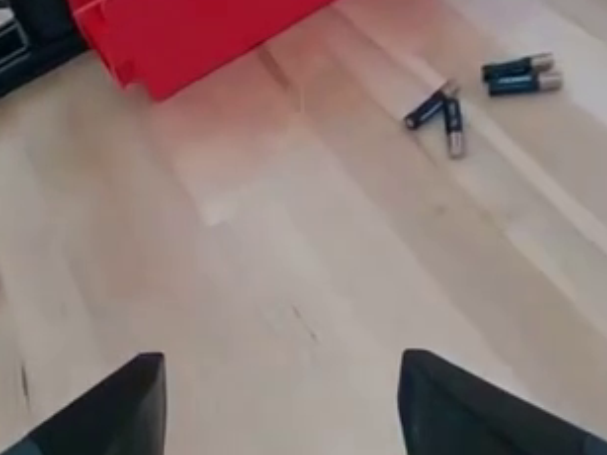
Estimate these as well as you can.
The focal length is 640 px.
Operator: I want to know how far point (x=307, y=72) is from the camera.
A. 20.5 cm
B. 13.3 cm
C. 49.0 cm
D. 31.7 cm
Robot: C. 49.0 cm
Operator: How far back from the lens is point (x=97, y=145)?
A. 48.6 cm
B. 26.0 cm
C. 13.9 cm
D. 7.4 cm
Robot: A. 48.6 cm
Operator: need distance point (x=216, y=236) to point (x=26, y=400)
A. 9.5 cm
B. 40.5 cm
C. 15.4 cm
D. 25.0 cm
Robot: C. 15.4 cm
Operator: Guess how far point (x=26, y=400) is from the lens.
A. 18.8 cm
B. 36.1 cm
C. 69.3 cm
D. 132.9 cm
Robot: B. 36.1 cm
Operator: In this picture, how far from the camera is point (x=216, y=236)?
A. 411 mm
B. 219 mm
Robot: A. 411 mm
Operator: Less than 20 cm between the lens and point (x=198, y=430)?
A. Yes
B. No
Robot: B. No
